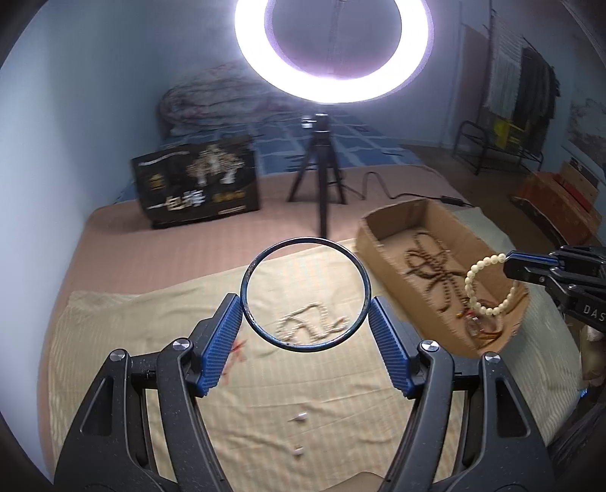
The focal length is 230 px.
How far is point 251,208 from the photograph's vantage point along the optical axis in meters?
0.440

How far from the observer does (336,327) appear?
270mm

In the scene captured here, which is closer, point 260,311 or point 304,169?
point 260,311

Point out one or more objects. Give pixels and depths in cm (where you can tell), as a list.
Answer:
- bed (189, 246): 37.0 cm
- cream bead bracelet (488, 286)
- black printed box (197, 182): 37.9 cm
- yellow cloth (341, 397): 20.4 cm
- cardboard box (379, 242)
- dark metal bangle (305, 293)

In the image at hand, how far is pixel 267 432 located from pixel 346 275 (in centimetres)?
23.3

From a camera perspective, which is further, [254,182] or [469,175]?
[469,175]

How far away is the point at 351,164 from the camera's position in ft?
2.099

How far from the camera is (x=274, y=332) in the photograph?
0.865ft

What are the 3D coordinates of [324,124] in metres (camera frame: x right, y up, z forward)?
(0.033, 0.174, 0.326)

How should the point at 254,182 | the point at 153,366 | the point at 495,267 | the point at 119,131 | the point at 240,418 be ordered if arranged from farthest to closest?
the point at 119,131, the point at 254,182, the point at 495,267, the point at 240,418, the point at 153,366

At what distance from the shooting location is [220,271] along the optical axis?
0.335 metres

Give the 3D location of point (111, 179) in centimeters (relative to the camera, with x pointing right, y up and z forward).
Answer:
(-57.9, 17.9, 51.4)

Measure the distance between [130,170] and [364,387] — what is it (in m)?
0.881

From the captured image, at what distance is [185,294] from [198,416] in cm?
28.6

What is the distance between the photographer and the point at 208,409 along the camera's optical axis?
0.611 ft

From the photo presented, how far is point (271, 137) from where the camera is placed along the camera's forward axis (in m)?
0.831

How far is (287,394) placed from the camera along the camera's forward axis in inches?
8.18

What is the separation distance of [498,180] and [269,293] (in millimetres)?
2151
